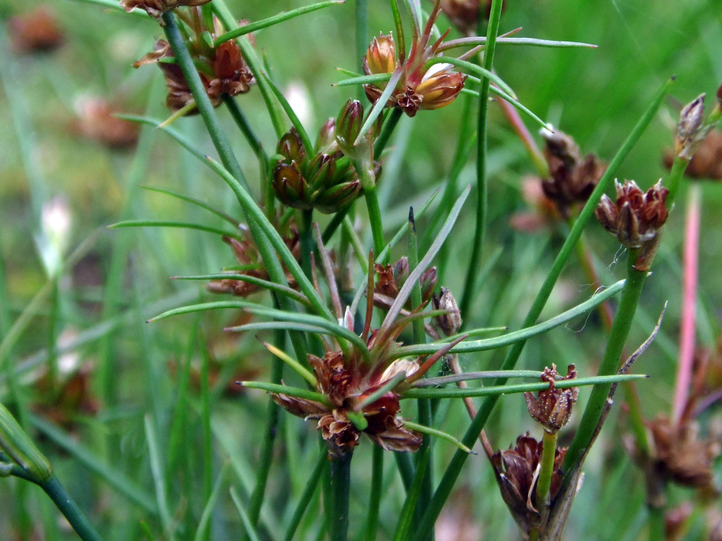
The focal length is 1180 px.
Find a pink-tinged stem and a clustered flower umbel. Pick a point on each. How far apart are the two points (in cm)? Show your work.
Pink-tinged stem: at (689, 300), depth ≈ 12.3 cm
Clustered flower umbel: at (530, 454), depth ≈ 8.9 cm
Offset in the image plane ≈ 2.2 cm
Depth offset = 12.3 - 8.9 = 3.4 cm
Straight-line distance = sqrt(offset in the image plane^2 + depth offset^2) = sqrt(2.2^2 + 3.4^2) = 4.0 cm
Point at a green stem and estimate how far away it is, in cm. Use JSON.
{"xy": [482, 126], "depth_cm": 8.8}
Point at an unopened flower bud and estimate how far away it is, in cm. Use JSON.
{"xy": [689, 128], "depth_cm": 8.9}
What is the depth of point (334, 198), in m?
0.086
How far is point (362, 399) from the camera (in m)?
0.080
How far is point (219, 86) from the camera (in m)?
0.089
